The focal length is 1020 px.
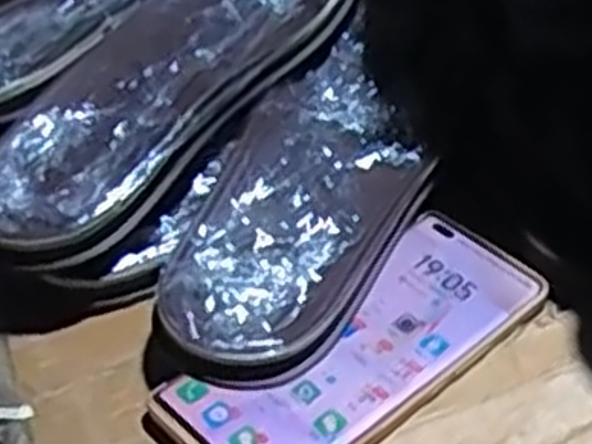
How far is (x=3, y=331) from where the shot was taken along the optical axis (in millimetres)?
460

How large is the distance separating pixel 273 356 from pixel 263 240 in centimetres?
5.8

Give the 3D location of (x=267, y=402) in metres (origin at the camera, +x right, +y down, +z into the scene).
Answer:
(-0.010, 0.071, 0.408)

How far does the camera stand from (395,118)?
1.701 feet

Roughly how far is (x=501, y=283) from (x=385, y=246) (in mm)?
54

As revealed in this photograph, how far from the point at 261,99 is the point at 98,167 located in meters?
0.09

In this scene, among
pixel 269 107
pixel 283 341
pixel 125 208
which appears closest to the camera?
pixel 283 341

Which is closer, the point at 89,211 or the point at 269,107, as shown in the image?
the point at 89,211

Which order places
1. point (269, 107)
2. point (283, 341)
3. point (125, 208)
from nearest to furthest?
point (283, 341)
point (125, 208)
point (269, 107)

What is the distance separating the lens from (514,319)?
0.44 metres

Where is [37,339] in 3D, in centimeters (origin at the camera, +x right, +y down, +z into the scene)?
(-10.9, 5.0, 45.8)

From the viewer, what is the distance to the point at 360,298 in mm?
440

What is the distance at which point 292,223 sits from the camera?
45.0 centimetres

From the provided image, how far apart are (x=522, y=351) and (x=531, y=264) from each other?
47 mm

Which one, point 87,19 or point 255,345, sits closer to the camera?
point 255,345

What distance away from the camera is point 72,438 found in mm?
421

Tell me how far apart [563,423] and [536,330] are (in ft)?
0.15

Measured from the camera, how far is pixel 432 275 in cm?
45.4

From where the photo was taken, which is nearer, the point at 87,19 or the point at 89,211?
the point at 89,211

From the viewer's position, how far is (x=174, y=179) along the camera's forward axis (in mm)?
475

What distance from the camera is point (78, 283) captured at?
0.45 m

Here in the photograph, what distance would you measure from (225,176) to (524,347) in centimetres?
15.1

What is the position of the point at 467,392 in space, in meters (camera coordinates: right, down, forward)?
(0.071, 0.070, 0.413)
